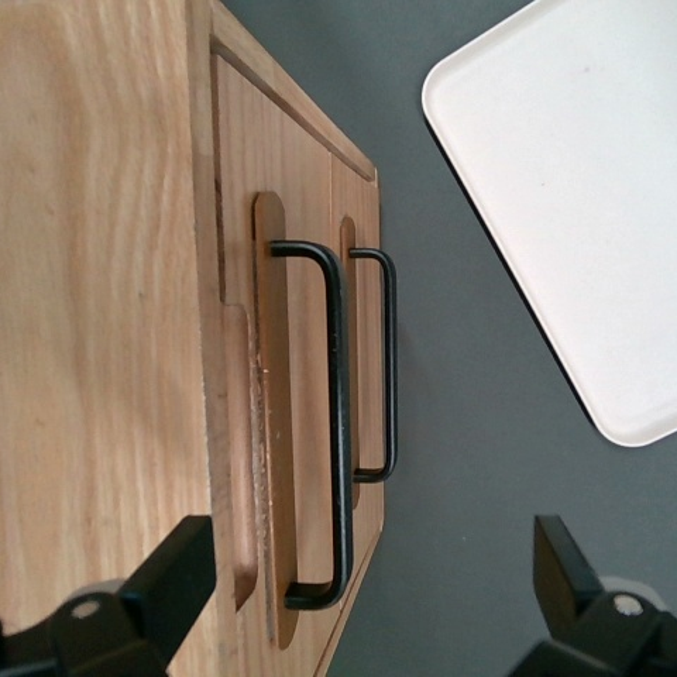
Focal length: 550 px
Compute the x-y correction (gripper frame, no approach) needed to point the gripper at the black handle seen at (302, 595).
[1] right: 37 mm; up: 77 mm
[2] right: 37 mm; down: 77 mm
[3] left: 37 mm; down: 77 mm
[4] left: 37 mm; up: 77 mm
3
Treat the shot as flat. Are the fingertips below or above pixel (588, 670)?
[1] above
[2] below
1
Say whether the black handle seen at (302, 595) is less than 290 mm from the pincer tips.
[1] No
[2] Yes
2
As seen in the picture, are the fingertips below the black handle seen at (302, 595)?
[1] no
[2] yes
1
